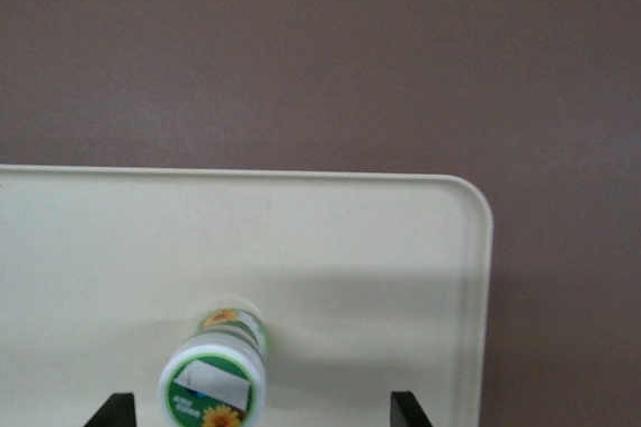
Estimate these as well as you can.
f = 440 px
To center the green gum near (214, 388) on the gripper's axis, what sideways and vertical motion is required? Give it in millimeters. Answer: Left 30 mm, then down 26 mm.
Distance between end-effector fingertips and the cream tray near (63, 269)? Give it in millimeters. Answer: 205 mm.
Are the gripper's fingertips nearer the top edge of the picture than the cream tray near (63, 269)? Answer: No.
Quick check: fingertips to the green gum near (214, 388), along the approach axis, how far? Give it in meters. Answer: 0.060 m.
